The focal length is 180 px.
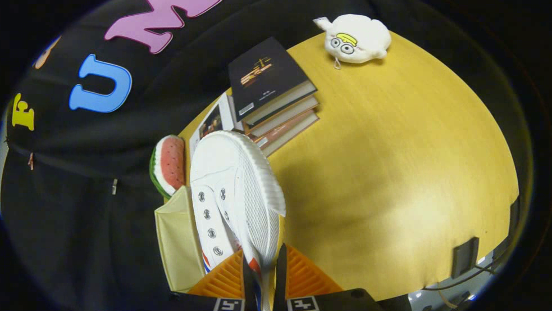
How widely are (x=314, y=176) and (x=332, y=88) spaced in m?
0.25

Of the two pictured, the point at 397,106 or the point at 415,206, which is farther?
the point at 397,106

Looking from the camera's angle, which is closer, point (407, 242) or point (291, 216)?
point (407, 242)

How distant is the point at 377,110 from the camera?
0.34 m

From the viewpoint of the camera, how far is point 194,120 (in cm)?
79.5

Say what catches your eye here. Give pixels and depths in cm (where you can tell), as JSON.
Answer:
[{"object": "plush toy", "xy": [356, 37]}, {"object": "yellow counter", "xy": [396, 181], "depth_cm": 27.6}]

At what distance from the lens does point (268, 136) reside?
0.42m

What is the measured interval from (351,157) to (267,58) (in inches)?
12.92

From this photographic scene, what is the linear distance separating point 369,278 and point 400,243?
0.314 ft

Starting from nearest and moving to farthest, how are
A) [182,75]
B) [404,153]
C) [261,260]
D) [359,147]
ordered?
[261,260] → [404,153] → [359,147] → [182,75]

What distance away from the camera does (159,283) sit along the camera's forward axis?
0.69 metres

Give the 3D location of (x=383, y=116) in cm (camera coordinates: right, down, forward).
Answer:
(21.7, -9.8, 32.4)

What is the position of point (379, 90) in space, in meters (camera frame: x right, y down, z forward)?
(0.230, -0.172, 0.341)

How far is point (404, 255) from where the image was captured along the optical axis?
8.56 inches

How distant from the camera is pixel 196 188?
15.1 centimetres

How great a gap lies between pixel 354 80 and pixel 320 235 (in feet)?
1.34

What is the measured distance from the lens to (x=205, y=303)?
1.97 inches

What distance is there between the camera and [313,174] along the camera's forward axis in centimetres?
37.9
